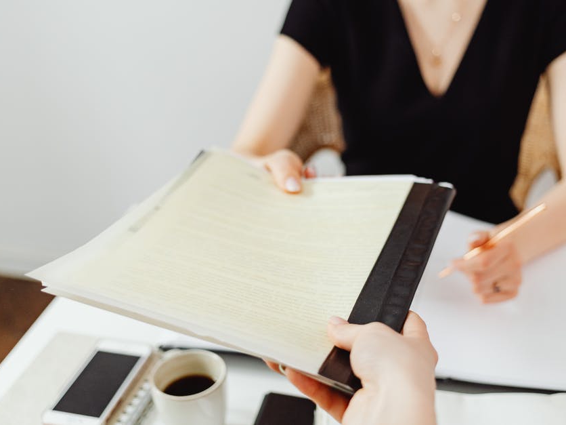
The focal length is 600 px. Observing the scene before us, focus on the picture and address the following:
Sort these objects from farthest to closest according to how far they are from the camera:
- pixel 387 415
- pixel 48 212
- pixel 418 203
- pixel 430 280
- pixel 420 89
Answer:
pixel 48 212 → pixel 420 89 → pixel 430 280 → pixel 418 203 → pixel 387 415

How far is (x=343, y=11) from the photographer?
112 cm

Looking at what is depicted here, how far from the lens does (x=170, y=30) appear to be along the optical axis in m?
1.63

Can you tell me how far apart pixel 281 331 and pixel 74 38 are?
4.76 feet

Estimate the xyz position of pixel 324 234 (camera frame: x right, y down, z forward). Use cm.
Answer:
(5, 2, 67)

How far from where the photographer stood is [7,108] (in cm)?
187

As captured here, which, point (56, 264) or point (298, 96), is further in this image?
point (298, 96)

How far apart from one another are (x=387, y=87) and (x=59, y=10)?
1.01 metres

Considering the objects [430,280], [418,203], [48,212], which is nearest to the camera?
[418,203]

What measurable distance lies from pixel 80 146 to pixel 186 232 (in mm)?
1371

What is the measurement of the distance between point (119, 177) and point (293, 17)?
100 cm

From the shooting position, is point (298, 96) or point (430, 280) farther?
point (298, 96)

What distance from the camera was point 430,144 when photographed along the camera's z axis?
3.84ft

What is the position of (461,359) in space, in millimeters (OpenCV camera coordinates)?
(209, 172, 695)

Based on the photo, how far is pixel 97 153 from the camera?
1900 mm

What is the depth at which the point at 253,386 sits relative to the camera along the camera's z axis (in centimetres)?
73

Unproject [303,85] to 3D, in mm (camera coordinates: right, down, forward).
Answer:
(40, -242, 1152)

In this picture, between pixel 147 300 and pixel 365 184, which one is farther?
pixel 365 184

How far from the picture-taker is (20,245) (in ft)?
7.01

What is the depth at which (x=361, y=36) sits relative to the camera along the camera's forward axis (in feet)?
3.75

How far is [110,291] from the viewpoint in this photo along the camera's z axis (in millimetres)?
534

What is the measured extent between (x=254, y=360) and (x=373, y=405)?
0.98 ft

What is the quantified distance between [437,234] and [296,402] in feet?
0.80
